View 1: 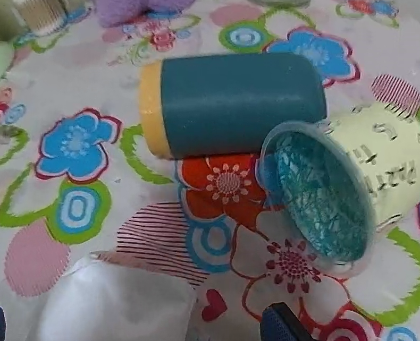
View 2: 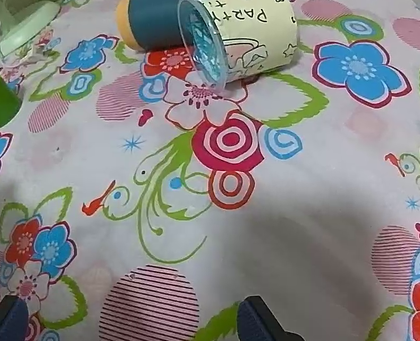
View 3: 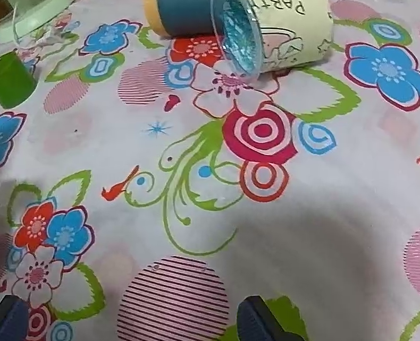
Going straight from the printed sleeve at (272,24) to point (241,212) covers 12 centimetres.
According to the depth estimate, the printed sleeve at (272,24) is 19 centimetres from the camera.
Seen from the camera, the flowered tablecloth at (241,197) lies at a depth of 19 centimetres.
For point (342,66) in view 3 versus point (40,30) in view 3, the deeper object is point (40,30) in view 3.
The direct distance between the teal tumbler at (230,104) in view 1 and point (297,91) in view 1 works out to 4 centimetres.
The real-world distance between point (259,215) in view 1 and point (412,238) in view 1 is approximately 10 centimetres.
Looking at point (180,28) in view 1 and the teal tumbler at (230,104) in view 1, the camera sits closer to the teal tumbler at (230,104) in view 1.
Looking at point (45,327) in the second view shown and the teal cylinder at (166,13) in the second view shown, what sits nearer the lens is point (45,327) in the second view shown.
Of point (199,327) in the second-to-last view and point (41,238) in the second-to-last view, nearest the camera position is point (199,327) in the second-to-last view.
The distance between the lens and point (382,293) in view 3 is 14 centimetres.
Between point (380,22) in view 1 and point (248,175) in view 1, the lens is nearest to point (248,175) in view 1.
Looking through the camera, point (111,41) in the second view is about 35 centimetres away.
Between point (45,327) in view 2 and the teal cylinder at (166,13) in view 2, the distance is 27 centimetres.
